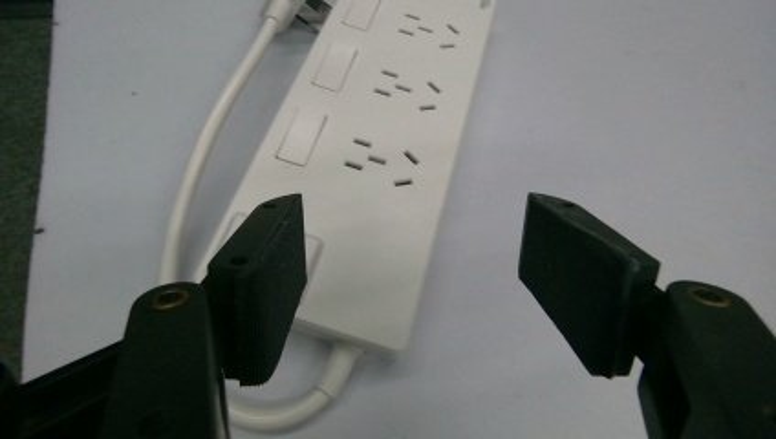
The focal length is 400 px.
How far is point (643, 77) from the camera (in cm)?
24.9
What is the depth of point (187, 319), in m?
0.07
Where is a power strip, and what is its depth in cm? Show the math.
Location: (359, 149)
Edge pixels: (268, 134), (449, 180)
Apparent size = √((449 − 268)² + (180 − 134)²) = 187 px
Actual size ≈ 8.2 cm
Distance = focal length × actual size / apparent size = 400 × 8.2 / 187 = 17.5 cm
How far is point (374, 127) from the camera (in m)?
0.18
